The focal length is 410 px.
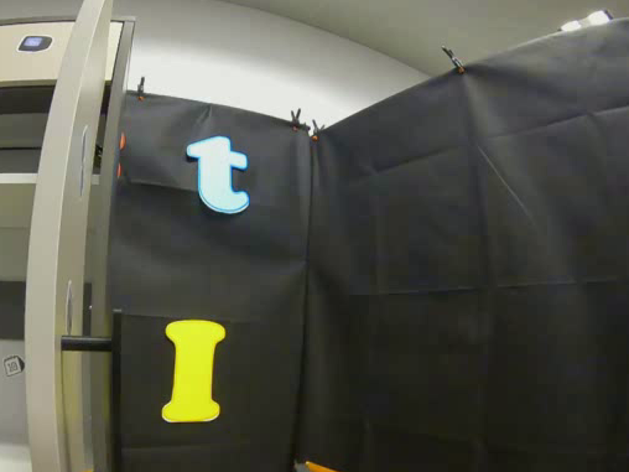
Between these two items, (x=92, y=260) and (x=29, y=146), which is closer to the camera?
(x=92, y=260)

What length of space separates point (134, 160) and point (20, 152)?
1.538 ft

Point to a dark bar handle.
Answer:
[84,345]

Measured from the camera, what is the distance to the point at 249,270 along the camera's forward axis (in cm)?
124.4

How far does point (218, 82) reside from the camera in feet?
4.86

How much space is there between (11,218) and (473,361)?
3.231 ft

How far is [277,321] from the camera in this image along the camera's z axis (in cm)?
125.9

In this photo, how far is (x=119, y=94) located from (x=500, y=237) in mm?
793

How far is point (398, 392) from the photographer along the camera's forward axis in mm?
939

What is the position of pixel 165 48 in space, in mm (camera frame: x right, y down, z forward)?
(-541, -915, 1420)

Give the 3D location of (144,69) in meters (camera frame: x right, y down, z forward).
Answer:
(-0.582, -0.745, 1.300)

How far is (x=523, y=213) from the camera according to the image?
79.7 cm

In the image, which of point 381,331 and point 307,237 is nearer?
point 381,331

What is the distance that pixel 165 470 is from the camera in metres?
0.91

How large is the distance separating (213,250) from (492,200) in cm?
80.8

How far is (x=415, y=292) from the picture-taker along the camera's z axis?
39.00 inches

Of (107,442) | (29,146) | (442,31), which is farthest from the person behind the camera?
(442,31)

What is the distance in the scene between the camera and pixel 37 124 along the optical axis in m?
0.54
